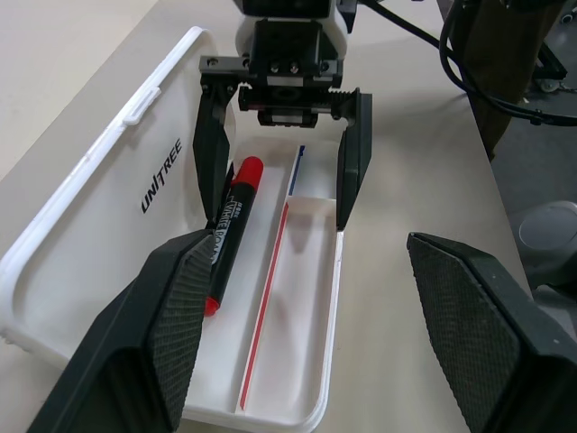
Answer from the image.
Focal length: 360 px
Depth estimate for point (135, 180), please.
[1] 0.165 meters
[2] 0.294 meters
1
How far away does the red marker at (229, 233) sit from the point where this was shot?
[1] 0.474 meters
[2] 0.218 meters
2
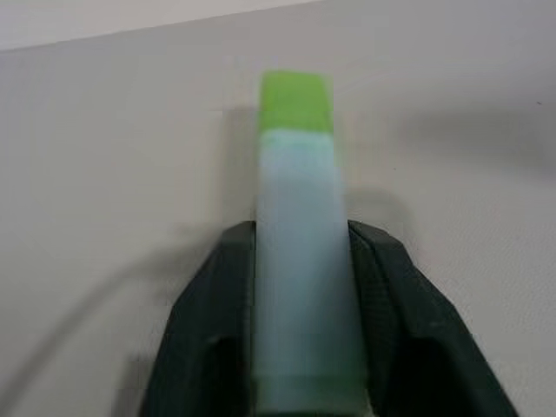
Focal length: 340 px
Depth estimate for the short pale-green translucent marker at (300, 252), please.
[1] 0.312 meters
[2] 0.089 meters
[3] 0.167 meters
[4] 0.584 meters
2
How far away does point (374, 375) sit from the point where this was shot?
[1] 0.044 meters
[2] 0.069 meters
2
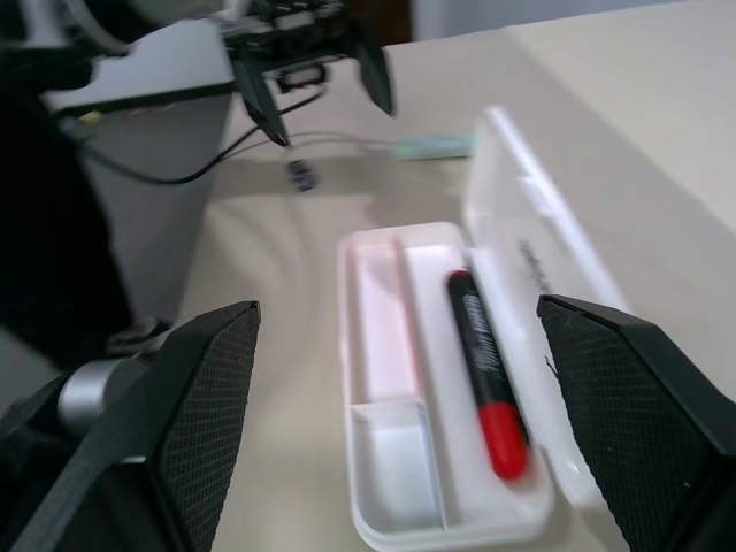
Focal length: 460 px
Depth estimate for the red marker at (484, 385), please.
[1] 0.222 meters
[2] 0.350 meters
1
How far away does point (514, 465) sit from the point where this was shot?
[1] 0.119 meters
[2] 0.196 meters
2
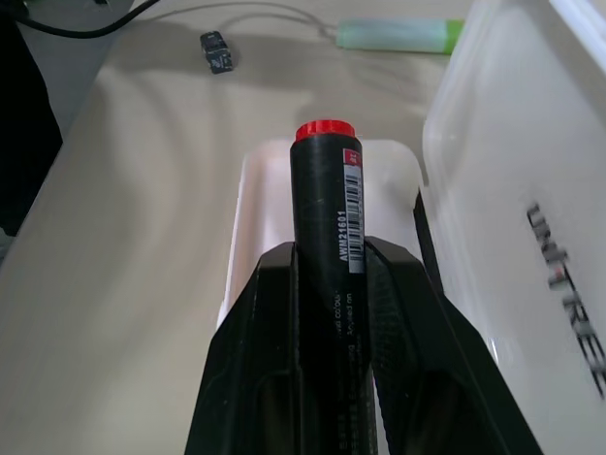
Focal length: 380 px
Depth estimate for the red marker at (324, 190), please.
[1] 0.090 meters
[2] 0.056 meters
1
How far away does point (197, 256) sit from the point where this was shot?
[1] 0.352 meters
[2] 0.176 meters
2
